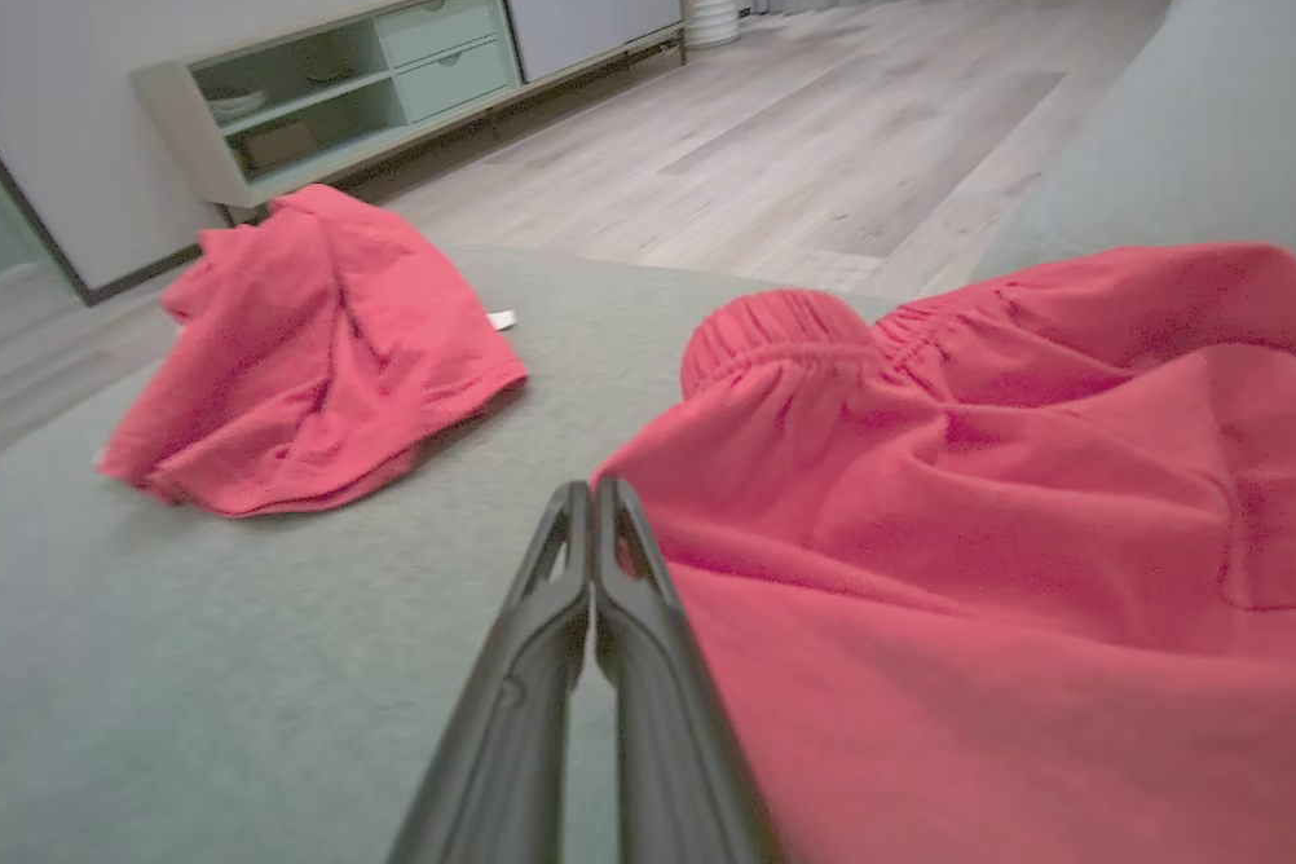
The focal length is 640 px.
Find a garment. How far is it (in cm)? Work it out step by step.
Position in the image: (342, 355)
Edge pixels: (135, 484), (436, 250)
Size in pixels = sqrt((436 - 135)^2 + (484 - 250)^2) = 381 px
Actual size ≈ 18.1 cm
Depth = focal length * actual size / size in pixels = 640 * 18.1 / 381 = 30.4 cm
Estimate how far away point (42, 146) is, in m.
1.58
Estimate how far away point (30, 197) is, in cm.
160.7
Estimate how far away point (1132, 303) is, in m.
0.16
